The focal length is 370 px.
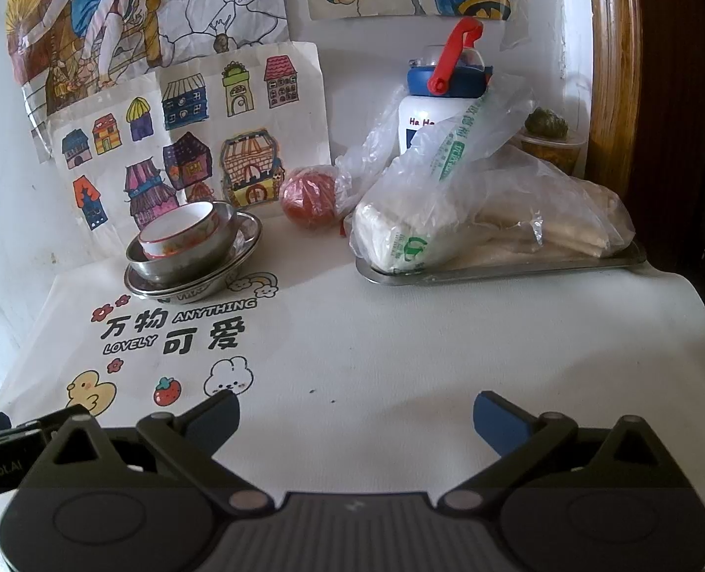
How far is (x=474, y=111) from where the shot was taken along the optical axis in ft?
0.846

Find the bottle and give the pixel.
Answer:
(444, 111)

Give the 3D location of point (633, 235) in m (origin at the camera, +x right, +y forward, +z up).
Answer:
(0.269, 0.273, 0.052)

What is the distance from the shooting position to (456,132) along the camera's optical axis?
263 mm

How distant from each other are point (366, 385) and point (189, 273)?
0.643 feet

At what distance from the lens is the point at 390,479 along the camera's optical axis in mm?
184

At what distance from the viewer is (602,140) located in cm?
36.0

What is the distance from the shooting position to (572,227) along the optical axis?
28.5 centimetres

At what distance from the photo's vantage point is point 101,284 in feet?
1.294

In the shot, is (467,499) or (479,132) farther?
(479,132)

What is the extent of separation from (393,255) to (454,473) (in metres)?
0.171

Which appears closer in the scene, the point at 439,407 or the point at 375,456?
the point at 375,456

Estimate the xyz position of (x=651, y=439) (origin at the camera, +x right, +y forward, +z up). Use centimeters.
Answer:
(7.1, 5.9, -3.5)

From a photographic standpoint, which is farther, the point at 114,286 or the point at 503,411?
the point at 114,286

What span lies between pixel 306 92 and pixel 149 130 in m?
0.194

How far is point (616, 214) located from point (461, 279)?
174 mm

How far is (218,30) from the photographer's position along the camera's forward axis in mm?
316

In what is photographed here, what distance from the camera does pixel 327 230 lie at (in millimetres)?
414
